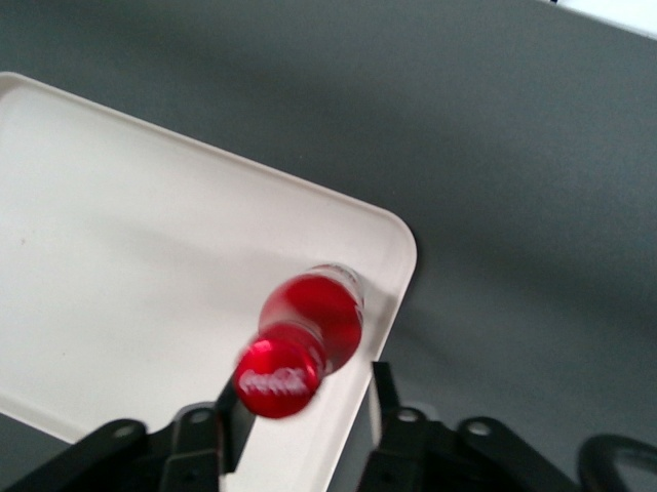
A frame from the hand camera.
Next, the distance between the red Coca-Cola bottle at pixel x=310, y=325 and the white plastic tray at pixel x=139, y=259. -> Best guess: 22.4 centimeters.
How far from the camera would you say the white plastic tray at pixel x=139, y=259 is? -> Estimated at 31.8 centimeters.
